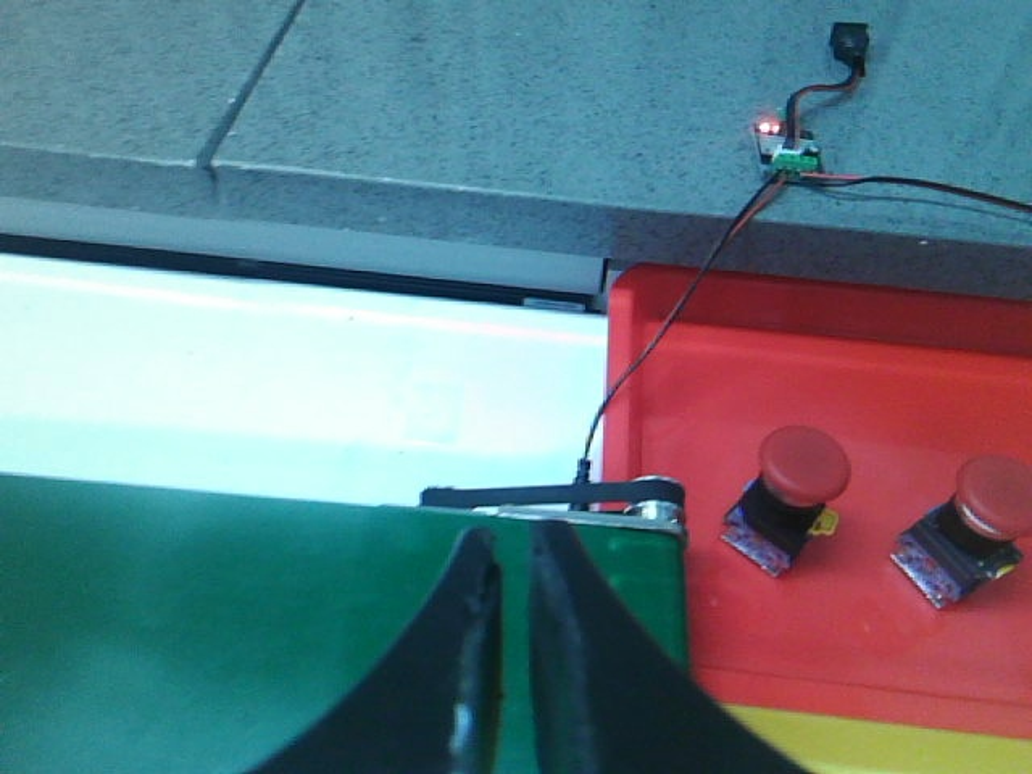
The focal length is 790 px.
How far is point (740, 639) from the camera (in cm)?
36.5
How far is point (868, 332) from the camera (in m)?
0.476
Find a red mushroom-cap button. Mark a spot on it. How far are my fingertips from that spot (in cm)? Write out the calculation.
Where the fingertips would meet: pixel (531, 586), depth: about 11.7 cm
Red mushroom-cap button: pixel (803, 466), depth: about 33.8 cm
Forward = object depth - fingertip depth = 33.8 - 11.7 = 22.1 cm
Right of the fingertips: about 12.1 cm
Down from the fingertips: about 1.0 cm
Straight-line distance = sqrt(forward^2 + right^2 + down^2) = sqrt(22.1^2 + 12.1^2 + 1.0^2) = 25.2 cm
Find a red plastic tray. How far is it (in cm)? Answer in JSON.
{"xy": [915, 378], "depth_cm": 46.8}
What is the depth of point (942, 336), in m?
0.471
